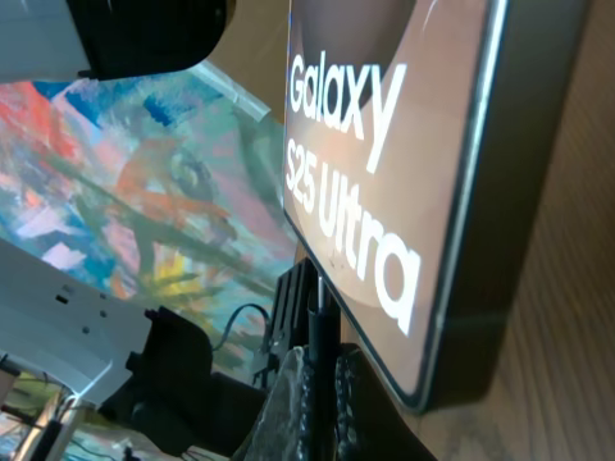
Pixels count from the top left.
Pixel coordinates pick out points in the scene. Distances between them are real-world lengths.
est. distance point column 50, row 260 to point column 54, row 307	110.5cm.
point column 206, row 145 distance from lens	87.1cm.
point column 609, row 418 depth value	19.5cm.
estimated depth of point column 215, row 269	114.8cm.
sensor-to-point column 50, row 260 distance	121.4cm.
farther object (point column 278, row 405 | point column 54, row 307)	Point column 54, row 307.
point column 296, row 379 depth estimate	7.8cm.
